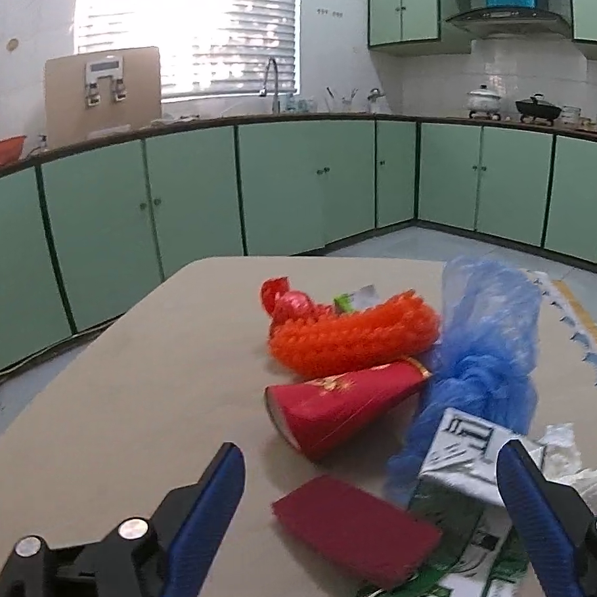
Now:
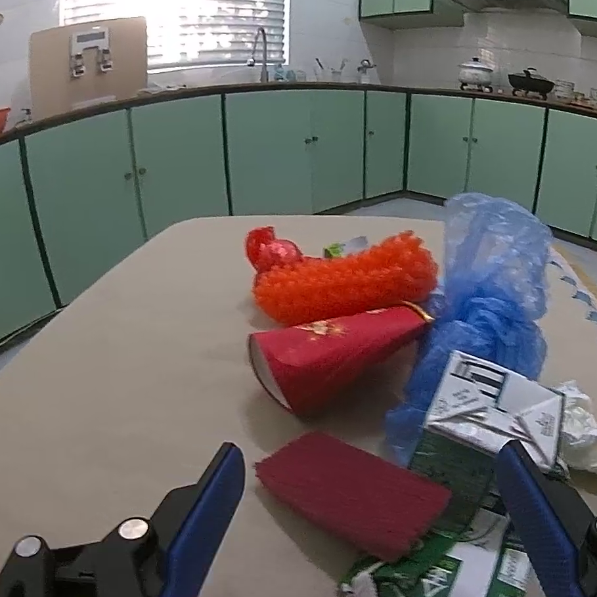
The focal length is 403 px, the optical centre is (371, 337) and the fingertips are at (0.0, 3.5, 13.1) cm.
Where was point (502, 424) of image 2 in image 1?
[487, 473]
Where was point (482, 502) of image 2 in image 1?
[472, 538]
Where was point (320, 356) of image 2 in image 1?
[329, 409]
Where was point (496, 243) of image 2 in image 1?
[489, 303]
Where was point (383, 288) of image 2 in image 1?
[387, 344]
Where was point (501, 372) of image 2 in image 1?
[488, 427]
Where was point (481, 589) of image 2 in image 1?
out of view
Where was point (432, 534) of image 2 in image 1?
[426, 566]
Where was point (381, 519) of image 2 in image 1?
[381, 553]
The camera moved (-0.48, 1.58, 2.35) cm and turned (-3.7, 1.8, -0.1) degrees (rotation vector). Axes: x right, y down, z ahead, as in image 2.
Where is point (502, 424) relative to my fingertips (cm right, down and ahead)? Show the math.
In image 1: (487, 473)
Lens distortion: noticeable, but triangulation still works here
Corrected for the turn = (487, 473) rotated by (3.7, -1.8, 0.1) degrees = (471, 444)
Shift in x = 471 − 502 = -31 px
Pixels from centre = 471 − 371 = 100 px
Depth = (focal length × move right − pixels from centre × move ahead) ÷ shift = (403 × (-0.48) − 100 × 2.35) ÷ (-31) = (-193.44 − 235) ÷ (-31) = -428.44 ÷ (-31) = 13.8 cm
Right of the camera ≈ 4.7 cm
Down from the camera ≈ 3.1 cm
From the fingertips = (right, down, depth) − fingertips = (4.7, 3.1, 13.8) − (0.0, 3.5, 13.1) = (4.7, -0.4, 0.7) cm
Between the fingers? maybe
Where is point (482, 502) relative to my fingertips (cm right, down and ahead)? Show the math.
In image 1: (472, 538)
Lens distortion: too large to triangulate
Depth ≈ 15.9 cm
Right of the camera ≈ 4.8 cm
Down from the camera ≈ 7.1 cm
From the fingertips = (right, down, depth) − fingertips = (4.8, 7.1, 15.9) − (0.0, 3.5, 13.1) = (4.8, 3.6, 2.8) cm
Between the fingers? no
